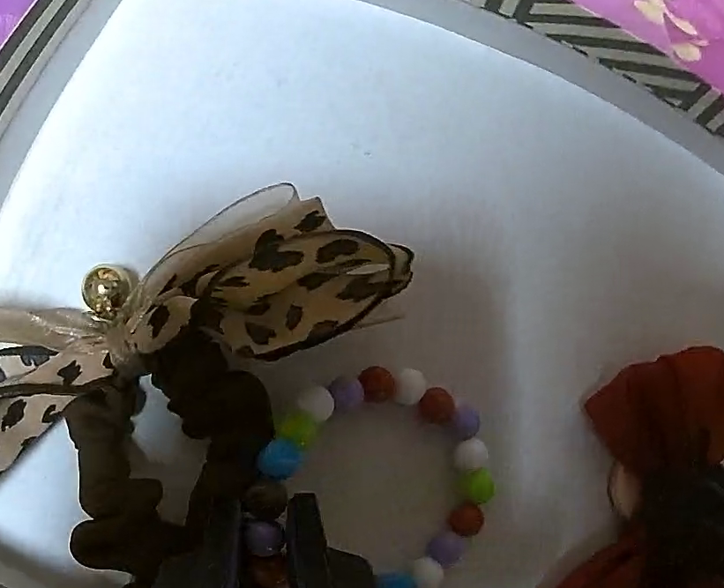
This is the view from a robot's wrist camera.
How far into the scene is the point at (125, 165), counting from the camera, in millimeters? ~155 millimeters
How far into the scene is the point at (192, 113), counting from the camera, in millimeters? ~163 millimeters
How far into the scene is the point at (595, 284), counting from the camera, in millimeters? ~168 millimeters
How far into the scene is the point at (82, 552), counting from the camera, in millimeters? ~107 millimeters
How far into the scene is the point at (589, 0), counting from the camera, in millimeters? ~222 millimeters
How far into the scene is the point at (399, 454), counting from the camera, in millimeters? ~143 millimeters
